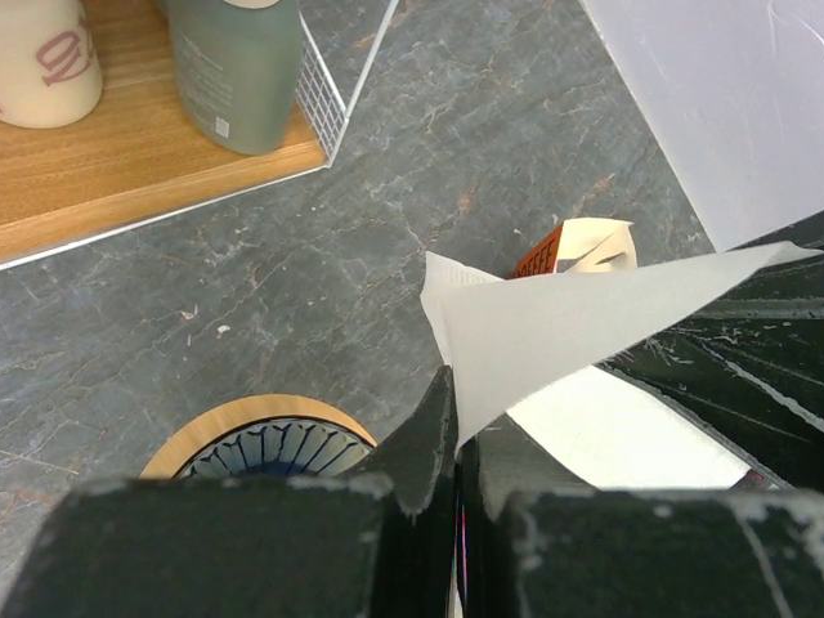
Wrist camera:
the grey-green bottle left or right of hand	left
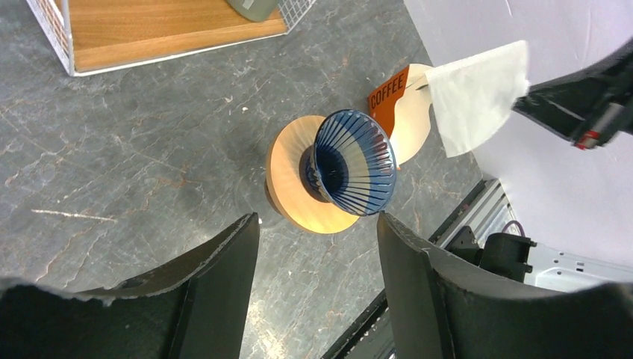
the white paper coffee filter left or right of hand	right
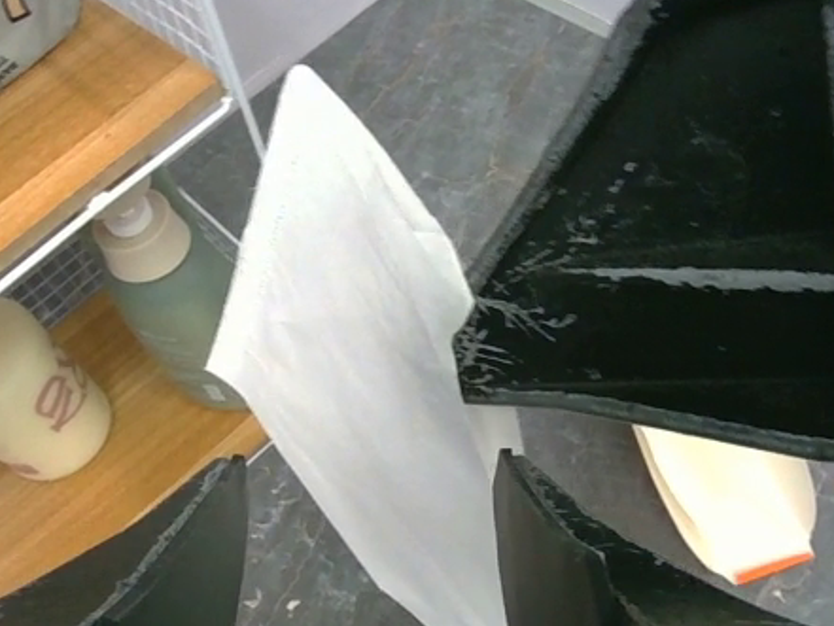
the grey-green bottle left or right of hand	left
